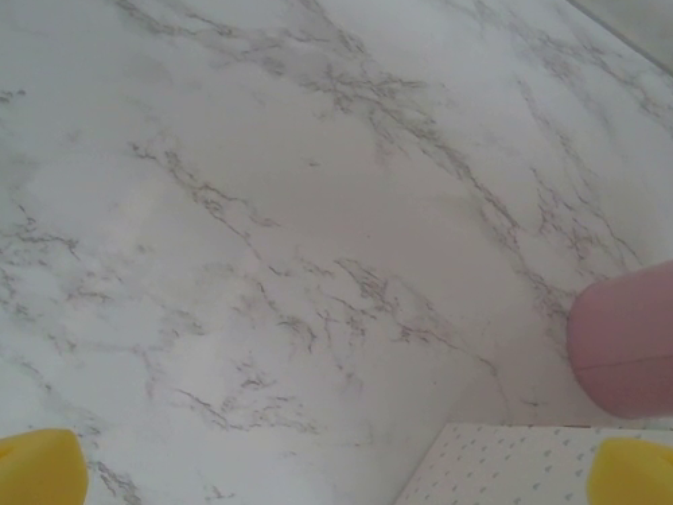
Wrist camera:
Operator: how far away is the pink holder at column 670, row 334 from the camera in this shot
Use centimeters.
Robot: 30.6
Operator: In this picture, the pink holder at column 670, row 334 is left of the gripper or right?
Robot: right
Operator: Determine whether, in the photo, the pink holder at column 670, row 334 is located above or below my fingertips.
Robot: above
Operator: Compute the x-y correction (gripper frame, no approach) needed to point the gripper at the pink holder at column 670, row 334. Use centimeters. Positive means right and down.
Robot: 19.5, 9.5
